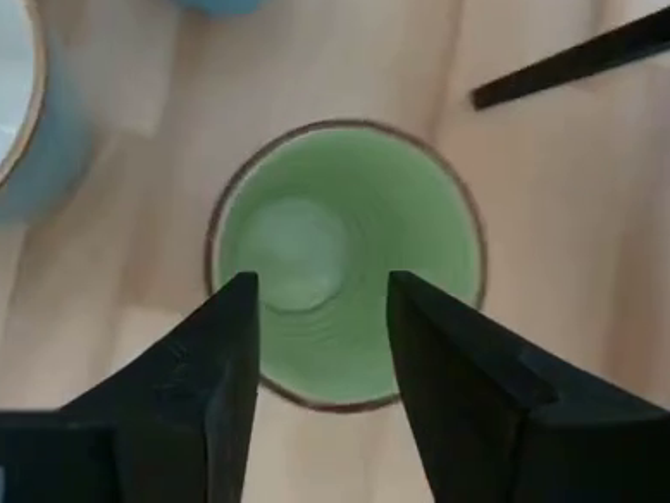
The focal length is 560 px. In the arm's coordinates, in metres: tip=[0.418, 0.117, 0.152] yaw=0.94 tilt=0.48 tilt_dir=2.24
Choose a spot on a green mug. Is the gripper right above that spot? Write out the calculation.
Green mug: pixel (348, 262)
Spot straight below the gripper: (253, 271)
Error right in the picture ≈ 0.043 m
Error up in the picture ≈ 0.004 m
Picture right, in the arm's axes = (cos(yaw), sin(yaw)) = (cos(0.94), sin(0.94)) = (0.590, 0.808)
Picture up, in the arm's axes = (-sin(yaw), cos(yaw)) = (-0.808, 0.590)
Move = error right * picture right + error up * picture up = 0.043 * (0.590, 0.808) + 0.004 * (-0.808, 0.590) = (0.022, 0.037) m
Target = tip + move = (0.418, 0.117) + (0.022, 0.037) = (0.440, 0.154) m
Distance to move = sqrt(0.022^2 + 0.037^2) = 0.043 m
Lined up (within 0.02 m)? 0.043 >= 0.02, so no
